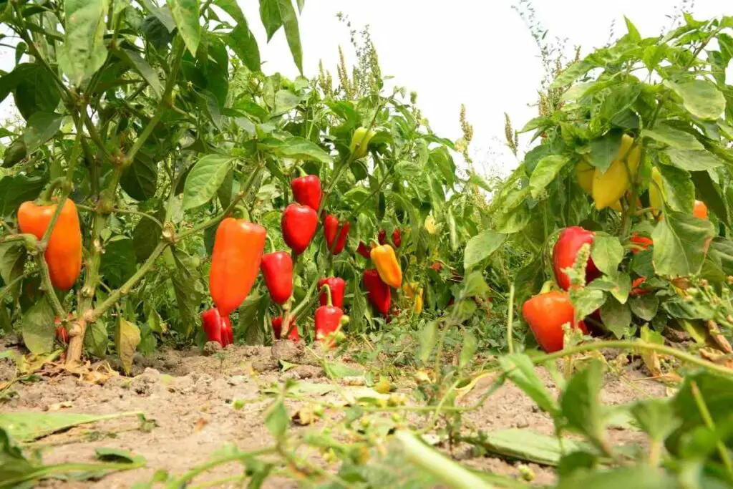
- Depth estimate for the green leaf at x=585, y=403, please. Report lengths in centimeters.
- 74.0cm.
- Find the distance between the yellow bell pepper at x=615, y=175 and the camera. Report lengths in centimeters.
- 135.1cm.
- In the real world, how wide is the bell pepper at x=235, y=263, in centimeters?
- 6.9cm.
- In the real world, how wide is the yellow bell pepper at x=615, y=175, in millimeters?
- 50mm.
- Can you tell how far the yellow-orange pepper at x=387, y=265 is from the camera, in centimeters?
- 181.7cm.
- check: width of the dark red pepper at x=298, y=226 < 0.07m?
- Yes.
